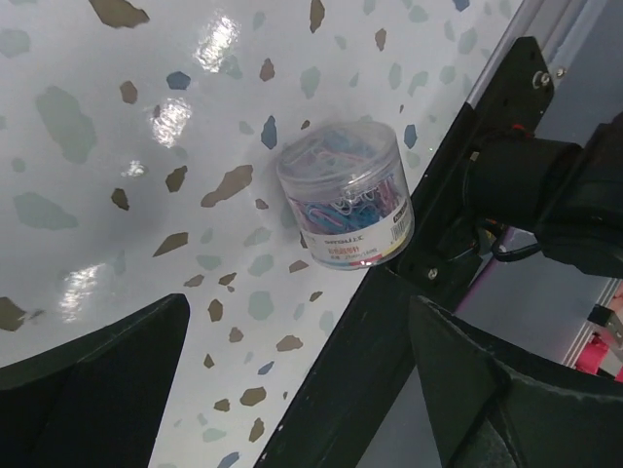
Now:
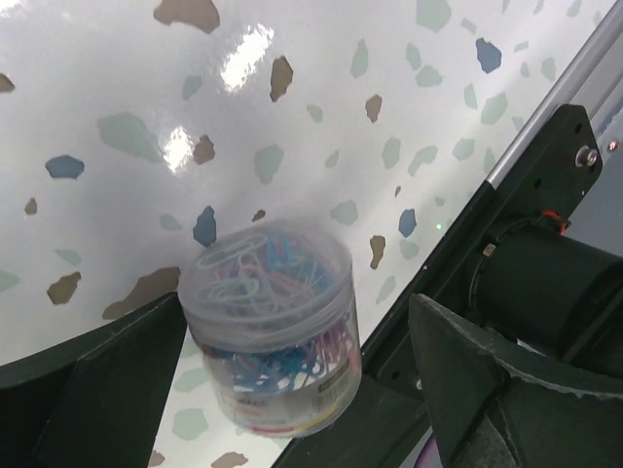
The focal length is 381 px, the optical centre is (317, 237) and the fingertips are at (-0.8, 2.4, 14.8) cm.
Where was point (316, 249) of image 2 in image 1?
[361, 135]
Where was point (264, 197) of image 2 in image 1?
[308, 109]
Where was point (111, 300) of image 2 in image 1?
[206, 191]
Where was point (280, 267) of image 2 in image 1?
[344, 148]
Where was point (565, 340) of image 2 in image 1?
[538, 207]
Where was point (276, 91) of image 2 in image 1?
[314, 24]
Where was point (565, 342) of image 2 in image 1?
[539, 208]
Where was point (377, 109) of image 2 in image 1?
[383, 40]
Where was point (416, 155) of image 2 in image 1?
[413, 79]
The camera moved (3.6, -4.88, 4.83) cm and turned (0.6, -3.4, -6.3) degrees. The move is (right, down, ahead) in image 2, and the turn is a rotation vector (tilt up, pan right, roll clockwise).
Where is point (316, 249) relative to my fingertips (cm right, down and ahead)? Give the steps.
In image 1: (361, 135)
Lens distortion: small
Without the rotation = (361, 135) rotated by (-0.6, 3.4, 6.3) degrees = (395, 145)
Disparity in y = 145 - 249 = -104 px
Pixels from centre = 145 - 237 = -92 px
Depth = (focal length * move down - pixels from centre * move ahead) / disparity = (381 * (-4.88) - (-92) * 4.83) / (-104) = (-1859.28 - (-444.36)) / (-104) = -1414.92 / (-104) = 13.6 cm
Right of the camera = (x - centre x) * depth / focal length = (316 - 317) * 13.6 / 381 = 0.0 cm
Down from the camera = (y - centre y) * depth / focal length = (249 - 237) * 13.6 / 381 = 0.4 cm
From the fingertips = (right, down, depth) - fingertips = (0.0, 0.4, 13.6) - (-0.8, 2.4, 14.8) = (0.8, -2.0, -1.2) cm
Between the fingers? no
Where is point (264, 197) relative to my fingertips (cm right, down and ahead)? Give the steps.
In image 1: (308, 109)
Lens distortion: small
Without the rotation = (308, 109) rotated by (-0.6, 3.4, 6.3) degrees = (344, 114)
Disparity in y = 114 - 197 = -83 px
Pixels from centre = 114 - 237 = -123 px
Depth = (focal length * move down - pixels from centre * move ahead) / disparity = (381 * (-4.88) - (-123) * 4.83) / (-83) = (-1859.28 - (-594.09)) / (-83) = -1265.19 / (-83) = 15.2 cm
Right of the camera = (x - centre x) * depth / focal length = (264 - 317) * 15.2 / 381 = -2.1 cm
Down from the camera = (y - centre y) * depth / focal length = (197 - 237) * 15.2 / 381 = -1.6 cm
From the fingertips = (right, down, depth) - fingertips = (-2.1, -1.6, 15.2) - (-0.8, 2.4, 14.8) = (-1.3, -4.0, 0.4) cm
Between the fingers? no
